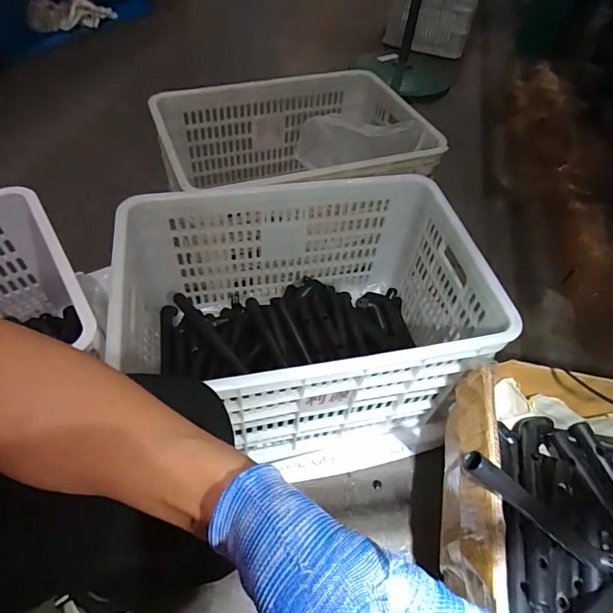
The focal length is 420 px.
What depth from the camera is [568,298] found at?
106.5cm

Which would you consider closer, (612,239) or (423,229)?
(423,229)

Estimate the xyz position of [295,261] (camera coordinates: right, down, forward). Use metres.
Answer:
(-0.023, -0.094, 0.884)

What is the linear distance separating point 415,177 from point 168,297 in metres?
0.53

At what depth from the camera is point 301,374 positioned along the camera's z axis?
512 mm

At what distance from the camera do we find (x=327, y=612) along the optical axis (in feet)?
0.51

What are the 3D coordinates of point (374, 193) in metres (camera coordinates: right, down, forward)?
(0.124, -0.207, 0.768)

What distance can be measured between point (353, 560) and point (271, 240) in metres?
0.70

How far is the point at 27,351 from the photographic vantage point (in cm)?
26.7

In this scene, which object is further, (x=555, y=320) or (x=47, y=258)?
(x=555, y=320)

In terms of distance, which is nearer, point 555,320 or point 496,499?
point 496,499

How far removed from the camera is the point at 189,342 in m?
0.77

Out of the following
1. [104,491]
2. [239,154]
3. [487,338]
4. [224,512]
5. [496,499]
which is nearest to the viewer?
[224,512]

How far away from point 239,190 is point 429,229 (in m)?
0.35

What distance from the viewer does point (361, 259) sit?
93.0 centimetres

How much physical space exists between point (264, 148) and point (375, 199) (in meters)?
0.44

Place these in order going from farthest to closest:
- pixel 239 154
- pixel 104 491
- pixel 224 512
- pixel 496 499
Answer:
pixel 239 154, pixel 496 499, pixel 104 491, pixel 224 512

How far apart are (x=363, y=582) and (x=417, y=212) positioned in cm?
73.0

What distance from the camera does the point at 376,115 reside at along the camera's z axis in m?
1.02

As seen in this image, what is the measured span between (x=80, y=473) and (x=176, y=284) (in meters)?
0.64

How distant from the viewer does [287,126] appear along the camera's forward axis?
1.08 metres

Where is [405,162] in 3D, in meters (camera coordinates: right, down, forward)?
(0.198, -0.288, 0.842)

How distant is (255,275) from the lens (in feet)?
2.90
